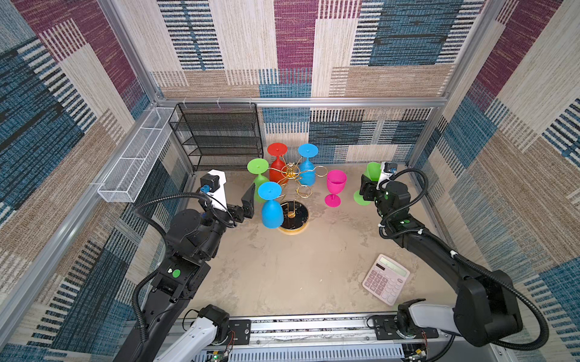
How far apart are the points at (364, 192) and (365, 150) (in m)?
0.501
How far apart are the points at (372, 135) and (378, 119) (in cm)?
9.4
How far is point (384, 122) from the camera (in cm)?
107.7
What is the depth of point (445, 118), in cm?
98.5
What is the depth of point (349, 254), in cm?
92.0
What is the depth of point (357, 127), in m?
1.106
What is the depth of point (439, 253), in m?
0.513
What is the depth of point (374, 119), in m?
1.064
